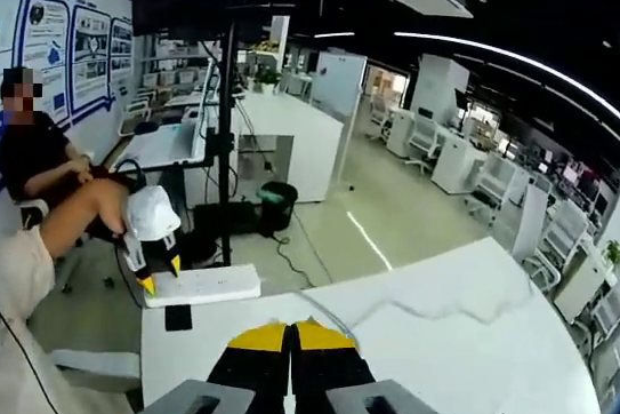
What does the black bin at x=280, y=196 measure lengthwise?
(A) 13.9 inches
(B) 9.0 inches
A

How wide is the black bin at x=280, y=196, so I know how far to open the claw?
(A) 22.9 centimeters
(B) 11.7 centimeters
A

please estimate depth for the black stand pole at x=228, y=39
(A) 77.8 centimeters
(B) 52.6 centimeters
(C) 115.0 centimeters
B

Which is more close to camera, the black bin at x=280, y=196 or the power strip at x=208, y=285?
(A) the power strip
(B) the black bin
A

